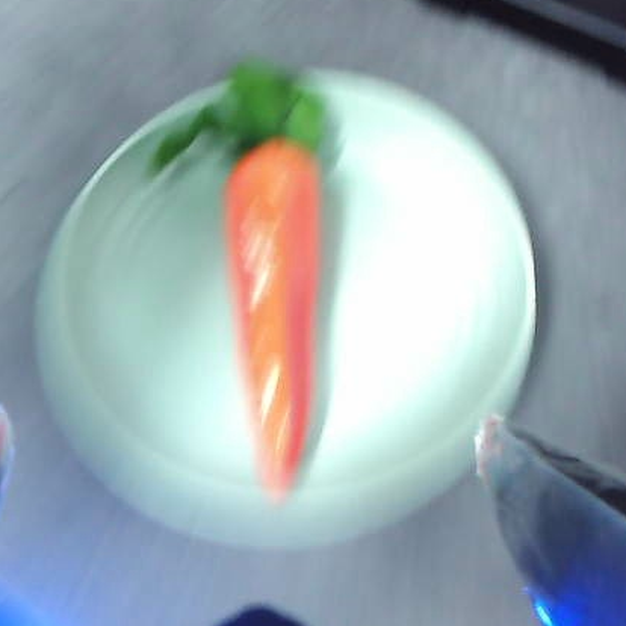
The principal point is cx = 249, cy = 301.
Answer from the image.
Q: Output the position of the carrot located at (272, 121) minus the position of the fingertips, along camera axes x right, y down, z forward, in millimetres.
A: (10, -102, 153)
